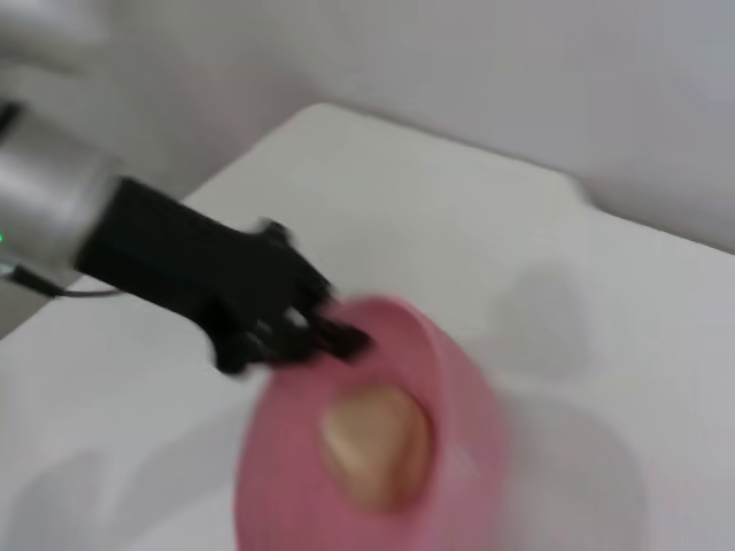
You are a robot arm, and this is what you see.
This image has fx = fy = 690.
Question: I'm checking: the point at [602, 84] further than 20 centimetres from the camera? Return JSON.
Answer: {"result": true}

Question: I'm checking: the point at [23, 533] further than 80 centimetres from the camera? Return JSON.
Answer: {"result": false}

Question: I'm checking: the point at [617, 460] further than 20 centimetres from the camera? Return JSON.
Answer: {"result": true}

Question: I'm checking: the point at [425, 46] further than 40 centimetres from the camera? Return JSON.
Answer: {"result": true}

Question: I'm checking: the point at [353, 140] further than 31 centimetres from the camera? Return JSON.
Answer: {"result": true}

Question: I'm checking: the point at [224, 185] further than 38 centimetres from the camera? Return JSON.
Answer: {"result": true}

